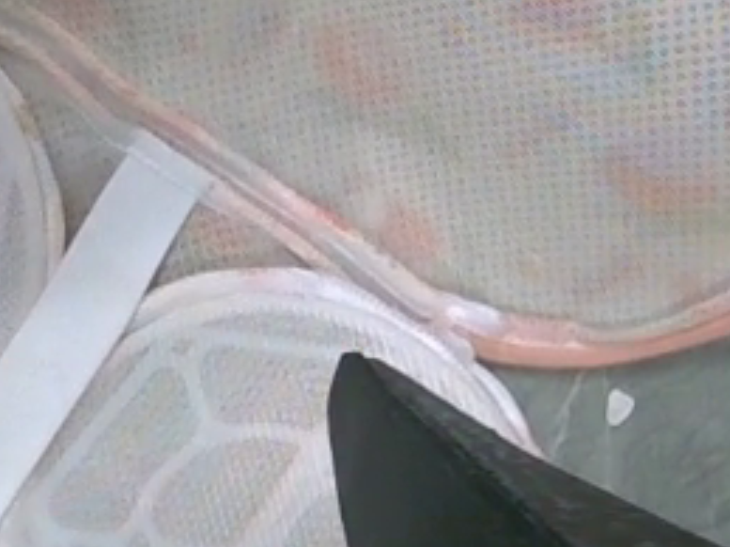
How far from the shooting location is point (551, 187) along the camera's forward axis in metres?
0.350

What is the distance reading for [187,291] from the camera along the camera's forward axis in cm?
31.3

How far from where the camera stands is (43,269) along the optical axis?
0.298 meters

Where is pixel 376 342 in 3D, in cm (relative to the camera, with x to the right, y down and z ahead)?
(0.1, 1.8, 32.8)

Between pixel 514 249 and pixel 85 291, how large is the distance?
126 millimetres

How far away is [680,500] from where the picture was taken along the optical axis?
0.391 m

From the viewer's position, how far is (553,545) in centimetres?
9.3

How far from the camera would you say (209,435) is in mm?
324

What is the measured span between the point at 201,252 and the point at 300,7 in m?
0.075

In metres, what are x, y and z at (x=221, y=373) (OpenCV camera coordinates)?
(-0.038, 0.026, 0.322)

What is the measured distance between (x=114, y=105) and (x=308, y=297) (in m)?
0.071

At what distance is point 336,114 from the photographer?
1.154 feet

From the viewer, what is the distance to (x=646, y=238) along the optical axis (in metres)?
0.351

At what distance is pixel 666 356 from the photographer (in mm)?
393

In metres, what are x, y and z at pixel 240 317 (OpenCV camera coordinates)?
(-0.033, 0.011, 0.319)
